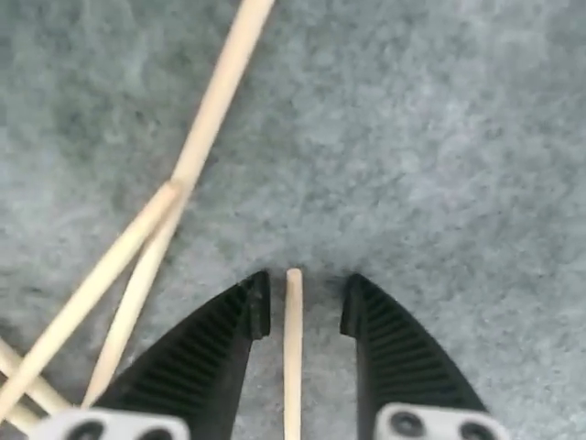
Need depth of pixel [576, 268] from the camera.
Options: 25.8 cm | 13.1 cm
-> 13.1 cm
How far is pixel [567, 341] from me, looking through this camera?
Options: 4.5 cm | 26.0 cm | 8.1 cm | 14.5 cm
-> 14.5 cm
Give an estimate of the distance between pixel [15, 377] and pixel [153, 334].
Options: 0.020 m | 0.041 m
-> 0.041 m
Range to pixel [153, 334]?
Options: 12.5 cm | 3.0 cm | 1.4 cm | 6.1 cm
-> 12.5 cm
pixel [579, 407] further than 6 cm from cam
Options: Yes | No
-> Yes
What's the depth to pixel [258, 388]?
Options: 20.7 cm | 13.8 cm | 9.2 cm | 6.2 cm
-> 13.8 cm
